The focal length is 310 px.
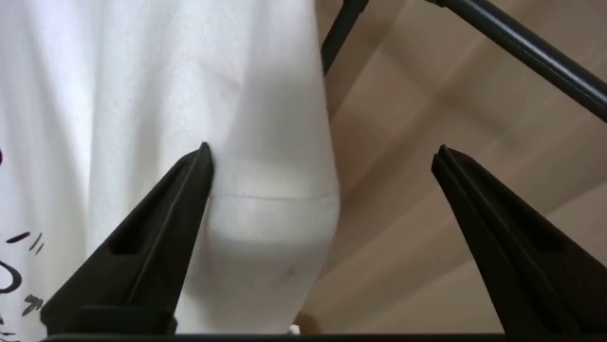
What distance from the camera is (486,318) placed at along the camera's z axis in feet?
2.143

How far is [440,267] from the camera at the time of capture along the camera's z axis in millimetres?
664

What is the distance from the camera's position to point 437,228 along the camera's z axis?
2.067 feet

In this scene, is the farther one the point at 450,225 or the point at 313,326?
the point at 313,326

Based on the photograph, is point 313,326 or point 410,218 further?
point 313,326

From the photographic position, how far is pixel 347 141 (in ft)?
2.164

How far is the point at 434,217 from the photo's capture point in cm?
62.1

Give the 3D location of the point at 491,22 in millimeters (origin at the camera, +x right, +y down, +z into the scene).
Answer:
(162, -129, 258)

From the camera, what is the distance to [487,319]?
65.5 cm

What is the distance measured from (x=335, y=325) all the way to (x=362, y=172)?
59.4cm

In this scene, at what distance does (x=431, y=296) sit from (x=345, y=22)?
0.652 meters

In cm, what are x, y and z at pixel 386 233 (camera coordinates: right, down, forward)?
(19.4, 13.9, 70.9)

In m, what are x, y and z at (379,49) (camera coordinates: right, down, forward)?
(0.133, -0.213, 0.526)

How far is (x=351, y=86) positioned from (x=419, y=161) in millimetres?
195

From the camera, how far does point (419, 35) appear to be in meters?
0.479

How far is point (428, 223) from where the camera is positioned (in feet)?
2.090

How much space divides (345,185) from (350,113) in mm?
173

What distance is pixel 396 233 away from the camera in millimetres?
693

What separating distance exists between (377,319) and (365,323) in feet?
0.175

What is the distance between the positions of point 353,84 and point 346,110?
0.059 meters

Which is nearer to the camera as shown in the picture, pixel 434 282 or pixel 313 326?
pixel 434 282
